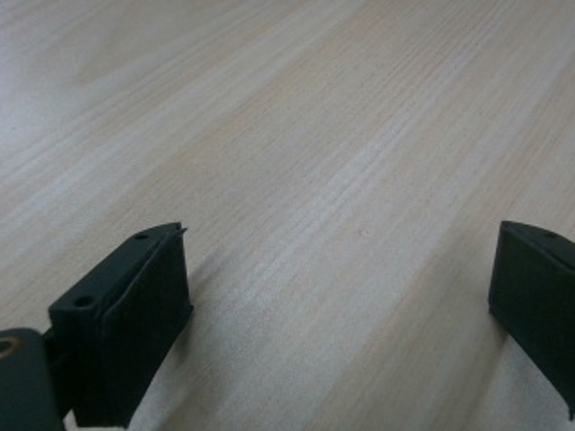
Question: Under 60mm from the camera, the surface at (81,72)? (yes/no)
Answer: no

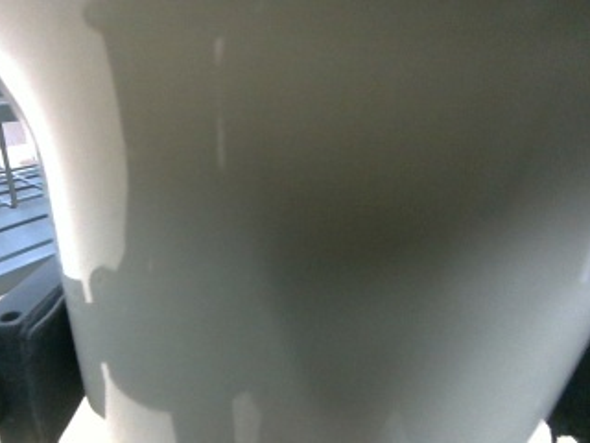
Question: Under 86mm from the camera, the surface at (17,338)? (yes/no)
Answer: yes

